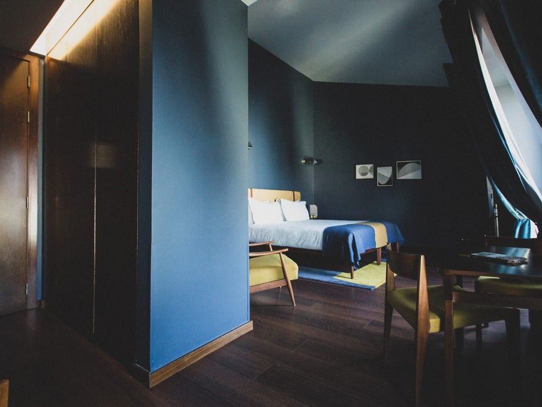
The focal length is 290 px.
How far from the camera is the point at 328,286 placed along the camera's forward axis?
142 inches

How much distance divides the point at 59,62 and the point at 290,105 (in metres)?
4.42

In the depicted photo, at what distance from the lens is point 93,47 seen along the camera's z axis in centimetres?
222

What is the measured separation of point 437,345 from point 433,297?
620mm

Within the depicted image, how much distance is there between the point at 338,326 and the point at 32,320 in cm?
273

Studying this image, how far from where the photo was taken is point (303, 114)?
674cm

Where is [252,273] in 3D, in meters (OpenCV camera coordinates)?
(-0.17, 0.65, 2.71)

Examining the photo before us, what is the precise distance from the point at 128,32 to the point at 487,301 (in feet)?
8.25

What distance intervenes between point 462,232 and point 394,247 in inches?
56.1

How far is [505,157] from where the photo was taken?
323 centimetres

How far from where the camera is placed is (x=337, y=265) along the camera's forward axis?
166 inches

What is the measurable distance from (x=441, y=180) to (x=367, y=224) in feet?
7.43

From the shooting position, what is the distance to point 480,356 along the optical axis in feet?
6.26

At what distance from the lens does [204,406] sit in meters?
1.49

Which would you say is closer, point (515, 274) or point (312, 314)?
point (515, 274)

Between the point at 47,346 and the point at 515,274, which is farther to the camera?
the point at 47,346

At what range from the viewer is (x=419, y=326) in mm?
1444

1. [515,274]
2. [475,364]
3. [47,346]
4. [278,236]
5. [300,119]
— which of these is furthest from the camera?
[300,119]

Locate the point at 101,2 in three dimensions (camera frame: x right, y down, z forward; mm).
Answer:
(-1244, -1478, 2155)

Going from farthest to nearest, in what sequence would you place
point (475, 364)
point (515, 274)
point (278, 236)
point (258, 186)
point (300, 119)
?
point (300, 119) > point (258, 186) > point (278, 236) > point (475, 364) > point (515, 274)

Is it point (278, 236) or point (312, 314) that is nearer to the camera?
point (312, 314)

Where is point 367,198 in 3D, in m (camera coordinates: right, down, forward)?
(2.11, -0.11, 6.34)

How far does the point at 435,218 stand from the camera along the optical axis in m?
5.69
